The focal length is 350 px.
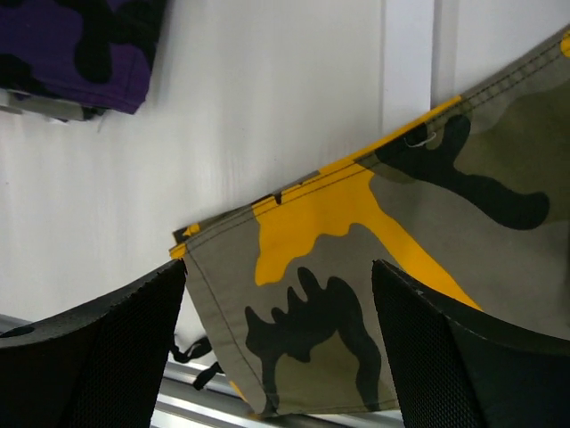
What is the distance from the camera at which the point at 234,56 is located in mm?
275

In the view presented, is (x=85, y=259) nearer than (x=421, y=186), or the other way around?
(x=421, y=186)

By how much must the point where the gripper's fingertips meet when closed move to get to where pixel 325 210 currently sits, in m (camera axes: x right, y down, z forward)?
(0.033, -0.025, 0.100)

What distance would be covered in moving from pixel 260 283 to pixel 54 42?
21.3cm

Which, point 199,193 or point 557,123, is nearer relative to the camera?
point 557,123

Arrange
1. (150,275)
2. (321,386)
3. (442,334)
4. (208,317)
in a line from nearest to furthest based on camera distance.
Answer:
(442,334) → (150,275) → (321,386) → (208,317)

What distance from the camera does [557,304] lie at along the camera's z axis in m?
0.22

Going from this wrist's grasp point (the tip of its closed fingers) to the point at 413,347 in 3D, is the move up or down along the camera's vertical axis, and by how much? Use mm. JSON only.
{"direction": "down", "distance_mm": 18}

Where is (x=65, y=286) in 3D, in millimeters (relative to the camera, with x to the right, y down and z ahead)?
(-239, 76, 376)

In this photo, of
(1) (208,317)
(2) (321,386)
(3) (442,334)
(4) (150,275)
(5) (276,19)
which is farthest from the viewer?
(1) (208,317)

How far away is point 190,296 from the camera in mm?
320

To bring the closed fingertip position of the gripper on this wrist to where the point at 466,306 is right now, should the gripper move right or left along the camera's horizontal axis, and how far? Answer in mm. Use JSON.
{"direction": "right", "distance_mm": 53}

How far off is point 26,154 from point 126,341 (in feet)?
1.23

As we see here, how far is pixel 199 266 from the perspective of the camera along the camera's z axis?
302 millimetres

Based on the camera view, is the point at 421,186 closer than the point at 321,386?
Yes

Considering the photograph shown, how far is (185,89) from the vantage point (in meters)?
0.29

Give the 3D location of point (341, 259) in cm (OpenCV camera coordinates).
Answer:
(4.3, 3.2, 26.3)

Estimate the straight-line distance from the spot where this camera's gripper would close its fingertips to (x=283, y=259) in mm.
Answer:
129

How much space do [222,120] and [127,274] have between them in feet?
0.59

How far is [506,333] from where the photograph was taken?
0.241ft

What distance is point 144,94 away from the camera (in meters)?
0.28

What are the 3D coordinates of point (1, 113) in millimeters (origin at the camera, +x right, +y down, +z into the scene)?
(-306, -111, 372)

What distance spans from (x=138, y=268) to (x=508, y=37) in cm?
34.6

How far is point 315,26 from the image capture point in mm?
251

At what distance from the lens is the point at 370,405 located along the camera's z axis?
272 millimetres

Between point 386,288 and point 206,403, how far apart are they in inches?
10.99

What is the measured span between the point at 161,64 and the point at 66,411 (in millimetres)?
293
